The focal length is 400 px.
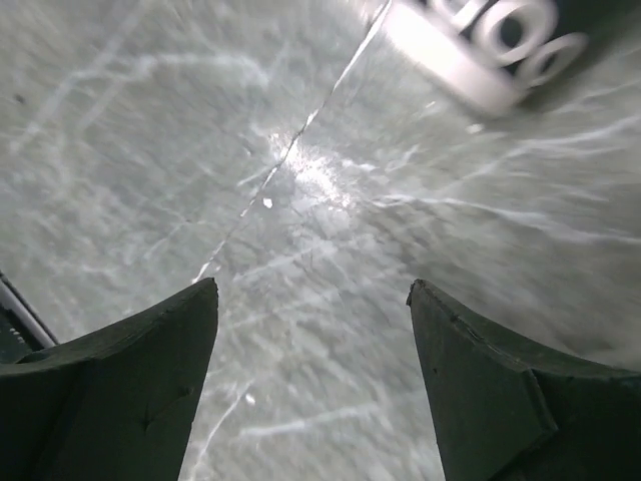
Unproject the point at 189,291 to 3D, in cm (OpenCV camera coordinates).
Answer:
(-4.4, 1.7, 12.6)

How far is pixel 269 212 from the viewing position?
0.783 feet

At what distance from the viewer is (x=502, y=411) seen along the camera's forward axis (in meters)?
0.071

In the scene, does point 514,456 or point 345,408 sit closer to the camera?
point 514,456

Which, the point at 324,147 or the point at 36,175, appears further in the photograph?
the point at 36,175

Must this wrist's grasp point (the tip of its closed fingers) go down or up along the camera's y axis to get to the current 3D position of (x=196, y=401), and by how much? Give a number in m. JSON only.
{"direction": "down", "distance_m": 0.034}

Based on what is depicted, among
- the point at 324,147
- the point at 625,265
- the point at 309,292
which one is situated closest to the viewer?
the point at 625,265

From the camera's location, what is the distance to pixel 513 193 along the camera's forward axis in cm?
18.5

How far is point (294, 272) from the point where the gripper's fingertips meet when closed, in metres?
0.093

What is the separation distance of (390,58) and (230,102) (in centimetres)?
9.7

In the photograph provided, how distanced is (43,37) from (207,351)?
285 millimetres

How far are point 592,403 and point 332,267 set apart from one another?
185mm

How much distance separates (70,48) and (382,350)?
0.963 feet

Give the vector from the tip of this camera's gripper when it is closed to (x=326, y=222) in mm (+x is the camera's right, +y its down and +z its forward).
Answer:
(4, -27, 76)

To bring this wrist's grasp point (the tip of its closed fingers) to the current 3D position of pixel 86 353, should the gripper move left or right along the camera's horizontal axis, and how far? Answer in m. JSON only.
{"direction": "left", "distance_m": 0.043}

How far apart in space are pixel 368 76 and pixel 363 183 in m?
0.054

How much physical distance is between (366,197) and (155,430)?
0.150 metres

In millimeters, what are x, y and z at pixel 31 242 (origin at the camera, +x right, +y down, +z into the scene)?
(-259, 3, 340)

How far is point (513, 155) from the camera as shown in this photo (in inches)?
7.13

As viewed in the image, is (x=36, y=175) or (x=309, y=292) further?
(x=36, y=175)

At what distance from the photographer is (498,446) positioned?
0.073 metres

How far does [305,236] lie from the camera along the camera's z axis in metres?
0.233

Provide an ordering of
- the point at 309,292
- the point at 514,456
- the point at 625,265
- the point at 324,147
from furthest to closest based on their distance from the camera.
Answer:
the point at 309,292, the point at 324,147, the point at 625,265, the point at 514,456

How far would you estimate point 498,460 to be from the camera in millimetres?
75

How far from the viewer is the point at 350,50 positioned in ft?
0.655

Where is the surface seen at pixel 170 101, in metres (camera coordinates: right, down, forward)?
(-0.100, -0.087, 0.250)

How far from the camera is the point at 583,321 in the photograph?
184 mm
